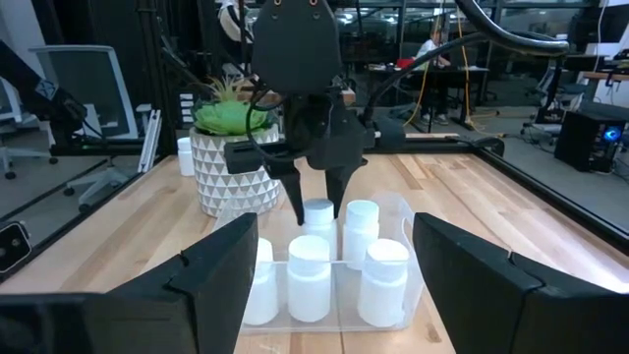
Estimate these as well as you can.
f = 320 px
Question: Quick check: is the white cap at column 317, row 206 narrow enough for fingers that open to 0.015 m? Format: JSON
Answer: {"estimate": false}

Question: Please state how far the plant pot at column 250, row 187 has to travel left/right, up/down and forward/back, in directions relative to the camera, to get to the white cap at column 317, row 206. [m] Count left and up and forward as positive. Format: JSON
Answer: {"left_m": -0.10, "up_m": -0.02, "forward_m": -0.11}

